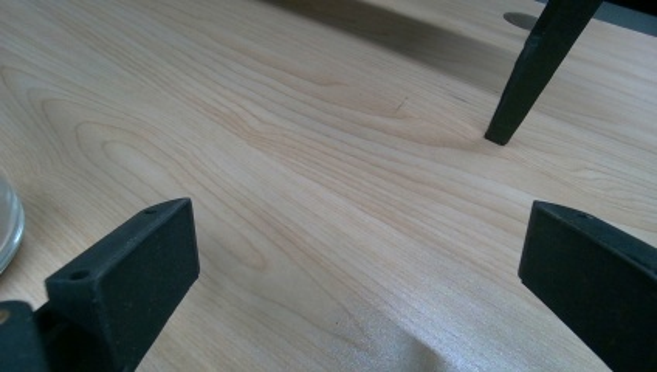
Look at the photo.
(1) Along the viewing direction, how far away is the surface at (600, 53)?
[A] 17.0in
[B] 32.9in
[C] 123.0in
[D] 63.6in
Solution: [A] 17.0in
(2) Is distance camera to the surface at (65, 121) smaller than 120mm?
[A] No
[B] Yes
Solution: [A] No
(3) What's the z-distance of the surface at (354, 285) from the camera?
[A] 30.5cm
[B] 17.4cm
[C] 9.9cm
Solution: [B] 17.4cm
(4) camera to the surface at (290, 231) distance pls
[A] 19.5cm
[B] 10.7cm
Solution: [A] 19.5cm
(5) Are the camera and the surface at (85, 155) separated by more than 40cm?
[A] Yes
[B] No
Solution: [B] No
